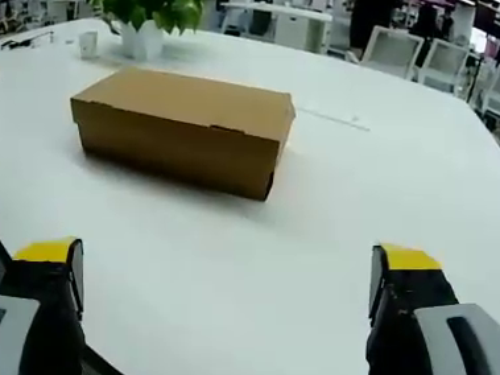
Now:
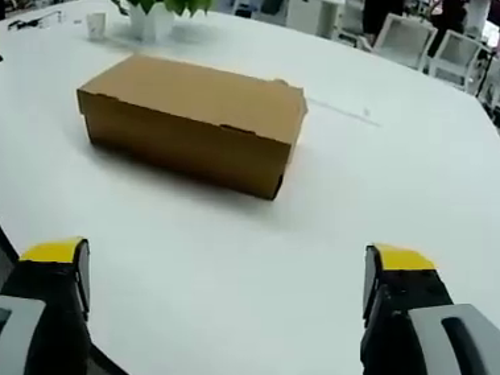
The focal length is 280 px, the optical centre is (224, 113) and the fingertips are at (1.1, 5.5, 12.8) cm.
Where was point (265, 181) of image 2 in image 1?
[256, 182]
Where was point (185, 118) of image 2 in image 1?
[175, 121]
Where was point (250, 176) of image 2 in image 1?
[240, 177]
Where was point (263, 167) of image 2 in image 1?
[253, 167]
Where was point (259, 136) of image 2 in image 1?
[248, 134]
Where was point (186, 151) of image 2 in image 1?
[178, 155]
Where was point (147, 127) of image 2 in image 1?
[138, 133]
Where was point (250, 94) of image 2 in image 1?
[238, 99]
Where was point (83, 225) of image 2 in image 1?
[77, 228]
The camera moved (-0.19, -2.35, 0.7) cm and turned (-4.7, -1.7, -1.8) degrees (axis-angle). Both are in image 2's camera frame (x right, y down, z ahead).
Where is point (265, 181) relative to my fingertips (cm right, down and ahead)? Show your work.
Match in image 1: (256, 182)
Lens distortion: small
Corrected for the turn = (256, 182) rotated by (4.7, 1.7, 1.8) degrees = (262, 159)
Disparity in y = 159 - 181 = -22 px
Pixels from centre = 159 - 113 = 46 px
Depth = (focal length * move down - pixels from centre * move ahead) / disparity = (280 * (-2.35) - 46 * 0.7) / (-22) = (-658 - 32.2) / (-22) = -690.2 / (-22) = 31.4 cm
Right of the camera: about 4.7 cm
Down from the camera: about 7.8 cm
Offset = (right, down, depth) - fingertips = (4.7, 7.8, 31.4) - (1.1, 5.5, 12.8) = (3.6, 2.3, 18.6) cm
Would closing now pinch that exact spot? no
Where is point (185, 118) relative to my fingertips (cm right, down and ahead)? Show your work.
Match in image 1: (175, 121)
Lens distortion: small
Corrected for the turn = (175, 121) rotated by (4.7, 1.7, 1.8) degrees = (184, 97)
Disparity in y = 97 - 118 = -21 px
Pixels from centre = 97 - 113 = -16 px
Depth = (focal length * move down - pixels from centre * move ahead) / disparity = (280 * (-2.35) - (-16) * 0.7) / (-21) = (-658 - (-11.2)) / (-21) = -646.8 / (-21) = 30.8 cm
Right of the camera = (x - centre x) * depth / focal length = (185 - 224) * 30.8 / 280 = -4.3 cm
Down from the camera = (y - centre y) * depth / focal length = (118 - 113) * 30.8 / 280 = 0.6 cm
Offset = (right, down, depth) - fingertips = (-4.3, 0.6, 30.8) - (1.1, 5.5, 12.8) = (-5.4, -4.9, 18.0) cm
Would closing now pinch that exact spot? no
